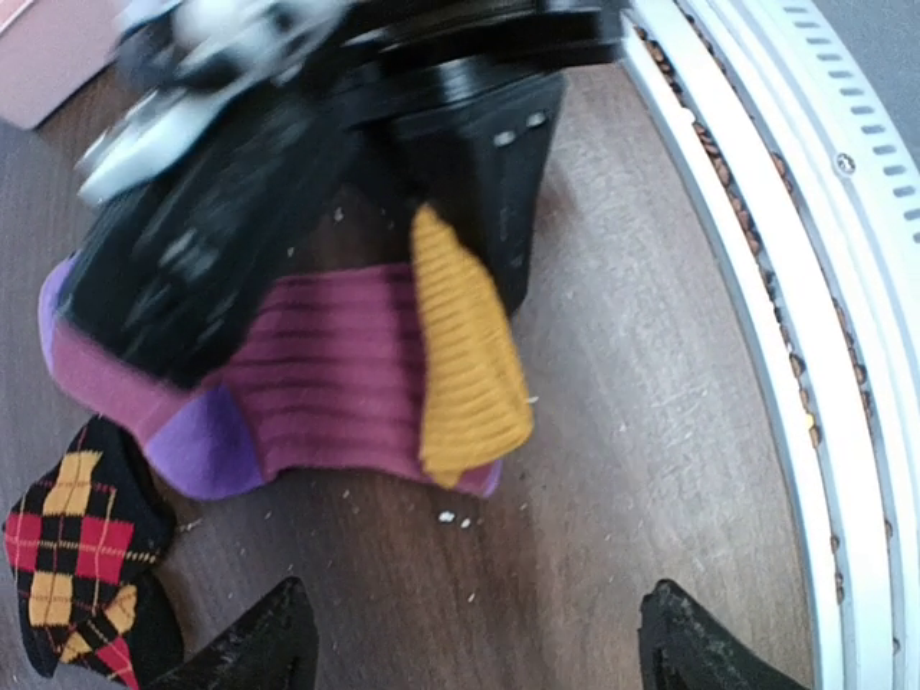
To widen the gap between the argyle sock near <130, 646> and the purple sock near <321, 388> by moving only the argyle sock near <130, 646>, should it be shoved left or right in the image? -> left
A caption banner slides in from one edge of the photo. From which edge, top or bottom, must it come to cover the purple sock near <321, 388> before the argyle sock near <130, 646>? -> top
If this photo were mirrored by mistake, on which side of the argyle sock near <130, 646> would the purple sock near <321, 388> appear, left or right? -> left
